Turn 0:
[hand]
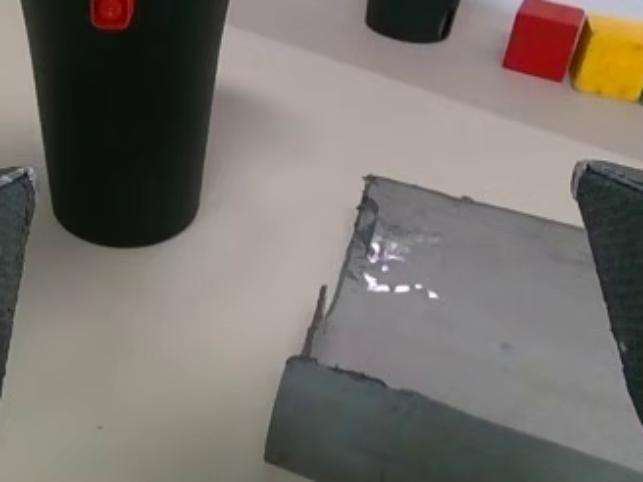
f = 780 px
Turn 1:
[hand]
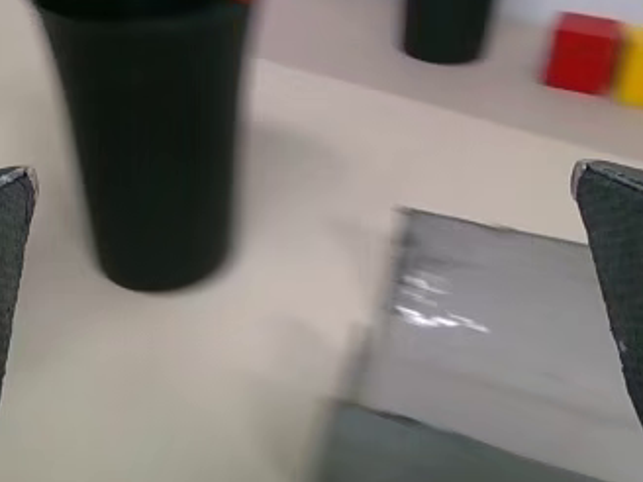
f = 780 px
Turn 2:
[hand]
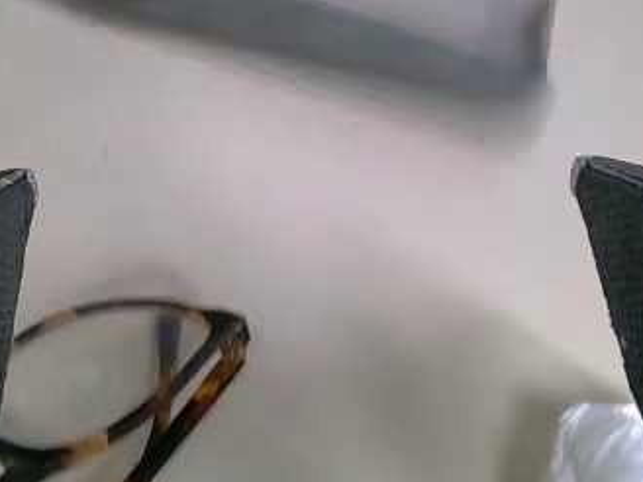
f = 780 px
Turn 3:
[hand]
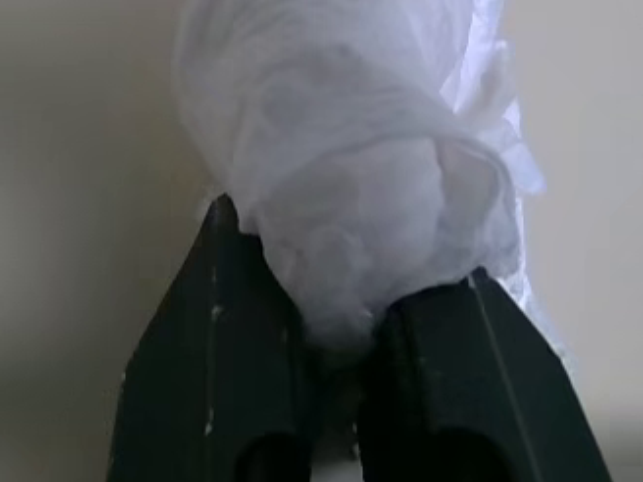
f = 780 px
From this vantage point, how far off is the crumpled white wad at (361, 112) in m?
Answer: The camera is 0.069 meters from the crumpled white wad at (361, 112).
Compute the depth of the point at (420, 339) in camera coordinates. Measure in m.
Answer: I'd estimate 0.065 meters.
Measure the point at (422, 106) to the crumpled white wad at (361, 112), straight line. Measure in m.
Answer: The distance is about 0.006 meters.
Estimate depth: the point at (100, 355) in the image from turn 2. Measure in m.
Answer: Approximately 0.177 meters.
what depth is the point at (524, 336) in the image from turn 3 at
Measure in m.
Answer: The depth is 0.068 meters.
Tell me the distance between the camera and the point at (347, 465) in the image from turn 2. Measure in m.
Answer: Close to 0.183 meters.
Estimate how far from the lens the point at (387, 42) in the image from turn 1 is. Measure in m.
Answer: Its depth is about 0.545 meters.
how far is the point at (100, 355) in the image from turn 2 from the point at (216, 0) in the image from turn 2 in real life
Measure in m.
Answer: Approximately 0.123 meters.
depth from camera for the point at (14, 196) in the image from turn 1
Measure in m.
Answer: About 0.094 meters.
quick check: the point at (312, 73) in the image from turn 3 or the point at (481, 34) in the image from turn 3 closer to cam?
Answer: The point at (312, 73) in the image from turn 3 is nearer.
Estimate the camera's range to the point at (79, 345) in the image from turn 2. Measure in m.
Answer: Around 0.177 meters.
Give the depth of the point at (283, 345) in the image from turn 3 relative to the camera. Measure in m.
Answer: I'd estimate 0.063 meters.
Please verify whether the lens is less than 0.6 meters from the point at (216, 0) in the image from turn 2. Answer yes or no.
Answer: Yes
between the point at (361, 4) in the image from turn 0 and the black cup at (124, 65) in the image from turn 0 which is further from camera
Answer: I'd go with the point at (361, 4) in the image from turn 0.
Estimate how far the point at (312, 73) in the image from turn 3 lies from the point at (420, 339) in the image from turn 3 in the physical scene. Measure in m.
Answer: Close to 0.026 meters.
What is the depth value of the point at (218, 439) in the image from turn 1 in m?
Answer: Close to 0.242 meters.
